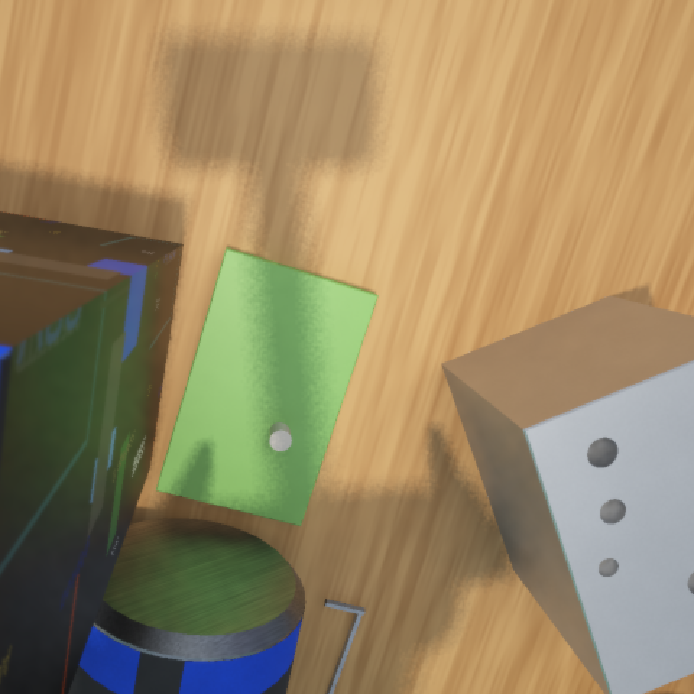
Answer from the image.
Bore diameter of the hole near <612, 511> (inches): 0.3 inches
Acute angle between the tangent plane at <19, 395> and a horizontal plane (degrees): 90°
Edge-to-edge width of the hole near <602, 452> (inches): 0.3 inches
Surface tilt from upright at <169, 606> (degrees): 0°
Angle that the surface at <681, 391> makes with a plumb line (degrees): 90°
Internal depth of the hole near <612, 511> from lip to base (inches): 0.3 inches
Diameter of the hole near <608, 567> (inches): 0.2 inches
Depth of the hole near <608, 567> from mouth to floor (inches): 0.2 inches
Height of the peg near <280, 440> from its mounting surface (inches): 0.3 inches
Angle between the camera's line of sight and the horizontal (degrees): 75°
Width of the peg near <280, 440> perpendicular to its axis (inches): 0.3 inches
